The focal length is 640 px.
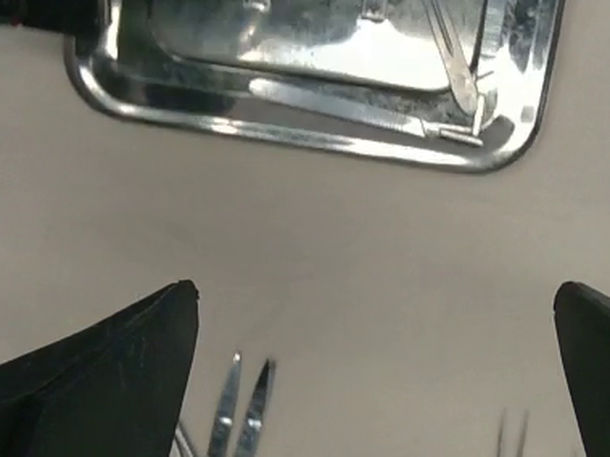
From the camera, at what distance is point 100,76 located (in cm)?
34.0

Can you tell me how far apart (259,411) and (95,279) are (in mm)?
115

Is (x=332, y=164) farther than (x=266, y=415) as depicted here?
No

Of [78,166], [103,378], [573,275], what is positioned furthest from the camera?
[78,166]

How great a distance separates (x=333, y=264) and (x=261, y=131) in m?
0.080

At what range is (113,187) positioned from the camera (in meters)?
0.349

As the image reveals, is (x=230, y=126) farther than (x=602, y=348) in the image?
Yes

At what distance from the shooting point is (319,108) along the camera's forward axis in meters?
0.328

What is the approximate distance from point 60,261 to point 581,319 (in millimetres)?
301

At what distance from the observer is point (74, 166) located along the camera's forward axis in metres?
0.350

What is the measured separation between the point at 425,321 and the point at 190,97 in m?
0.171

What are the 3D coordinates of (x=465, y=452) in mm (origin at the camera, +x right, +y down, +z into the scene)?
(90, 126, 348)

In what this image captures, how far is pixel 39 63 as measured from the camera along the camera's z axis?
343mm

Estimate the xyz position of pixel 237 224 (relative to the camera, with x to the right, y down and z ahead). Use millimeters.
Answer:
(-35, -2, 344)

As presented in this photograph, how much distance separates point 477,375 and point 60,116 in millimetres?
262

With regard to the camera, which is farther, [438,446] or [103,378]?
[438,446]

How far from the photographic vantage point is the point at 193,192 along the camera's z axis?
344mm

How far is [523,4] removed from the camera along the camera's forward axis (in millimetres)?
307

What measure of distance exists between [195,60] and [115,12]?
0.155ft

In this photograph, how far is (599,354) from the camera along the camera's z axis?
11.4 centimetres

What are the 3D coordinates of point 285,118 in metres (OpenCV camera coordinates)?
(-0.009, -0.057, 0.331)

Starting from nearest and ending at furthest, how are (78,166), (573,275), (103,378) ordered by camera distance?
(103,378) < (573,275) < (78,166)

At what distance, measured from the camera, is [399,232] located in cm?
33.3
